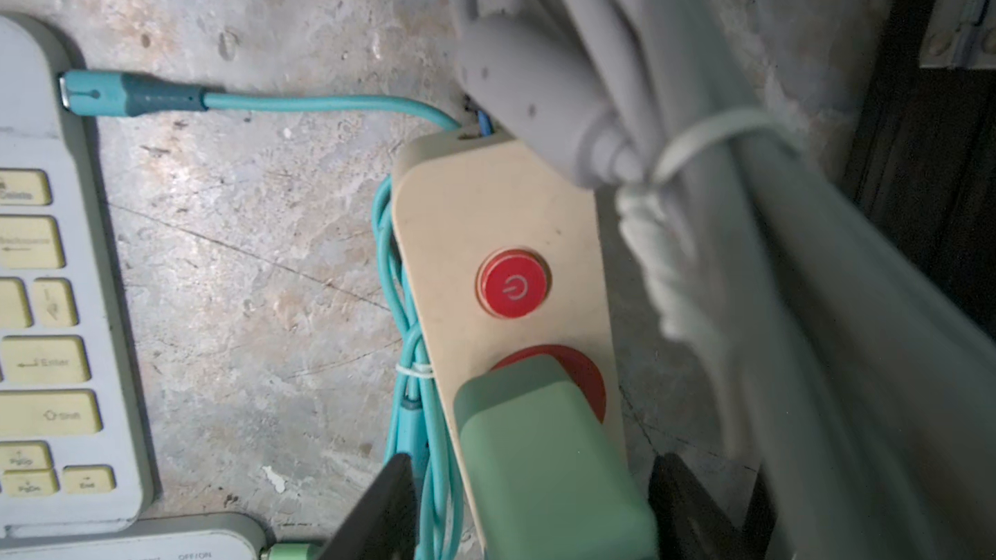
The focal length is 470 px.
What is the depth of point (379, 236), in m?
0.132
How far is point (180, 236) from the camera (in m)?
0.137
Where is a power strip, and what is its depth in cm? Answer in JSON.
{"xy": [493, 209], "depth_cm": 10.5}
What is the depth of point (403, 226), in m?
0.101
